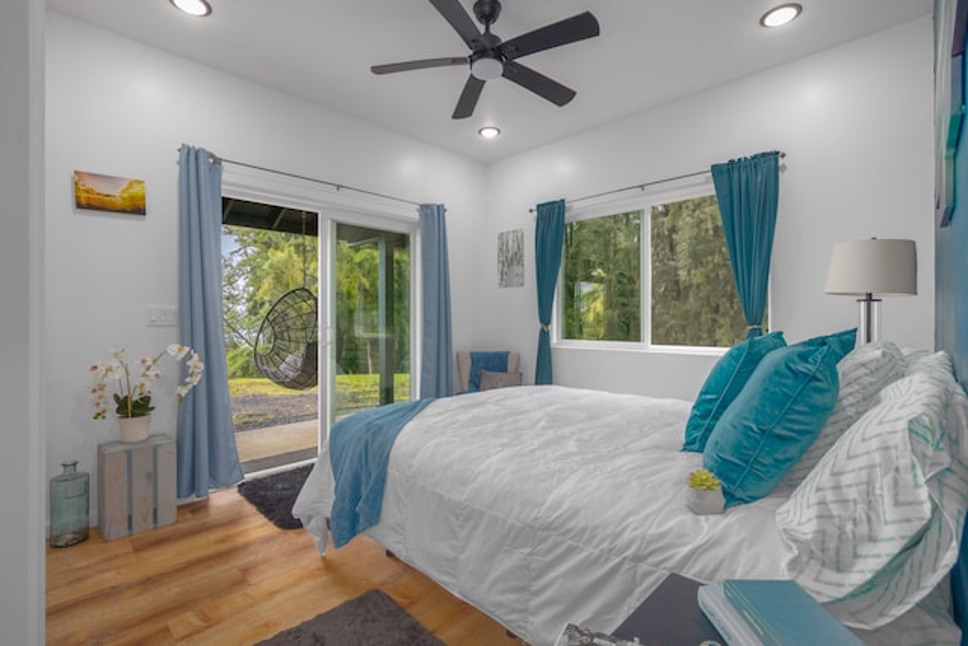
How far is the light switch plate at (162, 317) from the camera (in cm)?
287.5
